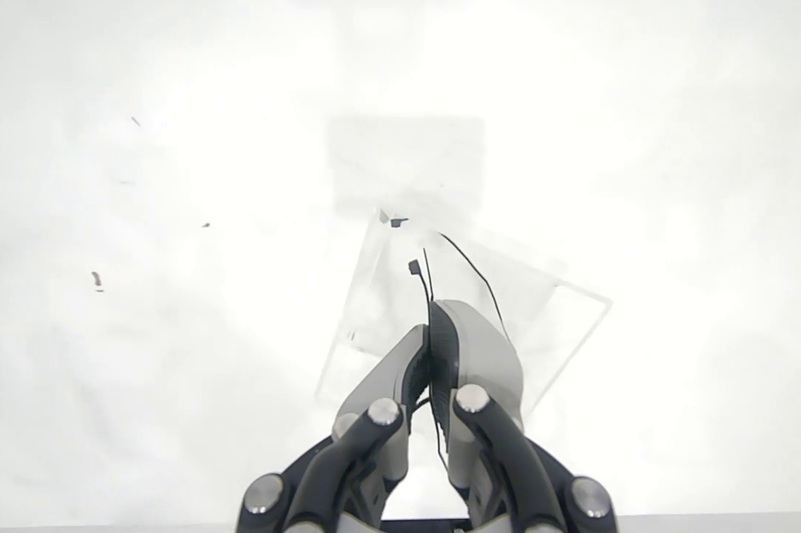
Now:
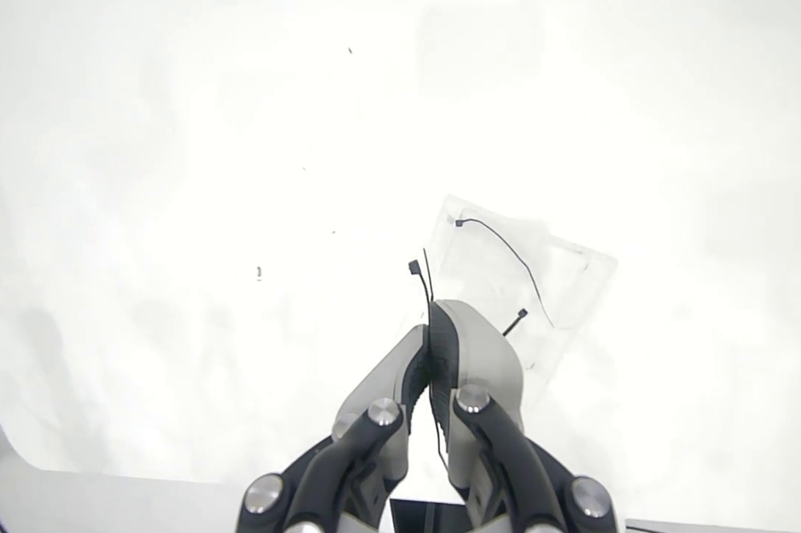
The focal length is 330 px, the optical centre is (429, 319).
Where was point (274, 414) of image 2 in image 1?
[170, 450]
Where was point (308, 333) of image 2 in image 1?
[199, 356]
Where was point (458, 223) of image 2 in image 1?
[395, 222]
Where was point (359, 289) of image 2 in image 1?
[265, 303]
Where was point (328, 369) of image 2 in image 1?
[236, 397]
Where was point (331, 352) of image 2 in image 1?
[237, 378]
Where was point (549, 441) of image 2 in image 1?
hidden
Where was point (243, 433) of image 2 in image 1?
[130, 472]
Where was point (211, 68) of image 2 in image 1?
out of view
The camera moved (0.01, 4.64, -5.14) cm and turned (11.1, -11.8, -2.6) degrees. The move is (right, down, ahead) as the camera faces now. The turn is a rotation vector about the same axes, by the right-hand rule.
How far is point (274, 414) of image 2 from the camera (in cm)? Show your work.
Match in image 1: (170, 450)
Lens distortion: small
Without the rotation = (170, 450) rotated by (-11.1, 11.8, 2.6) degrees = (242, 497)
Disparity in y = 497 - 414 = 83 px
Pixels from centre = 497 - 319 = 178 px
Depth = (focal length * move down - pixels from centre * move ahead) / disparity = (330 * 4.64 - 178 * (-5.14)) / 83 = (1531.2 - (-914.92)) / 83 = 2446.12 / 83 = 29.5 cm
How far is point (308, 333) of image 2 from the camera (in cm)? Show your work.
Match in image 1: (199, 356)
Lens distortion: small
Without the rotation = (199, 356) rotated by (-11.1, 11.8, 2.6) degrees = (280, 407)
Disparity in y = 407 - 333 = 74 px
Pixels from centre = 407 - 319 = 88 px
Depth = (focal length * move down - pixels from centre * move ahead) / disparity = (330 * 4.64 - 88 * (-5.14)) / 74 = (1531.2 - (-452.32)) / 74 = 1983.52 / 74 = 26.8 cm
